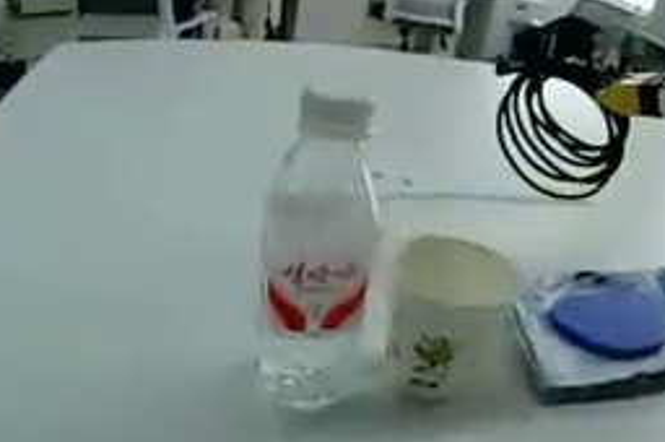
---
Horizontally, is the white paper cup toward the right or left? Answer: right
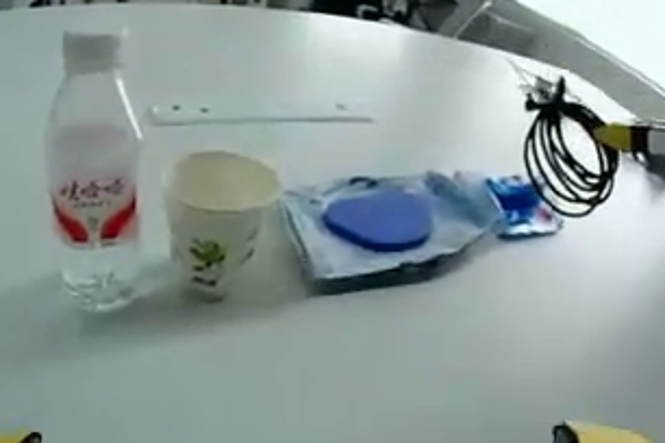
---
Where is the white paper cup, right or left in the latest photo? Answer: left
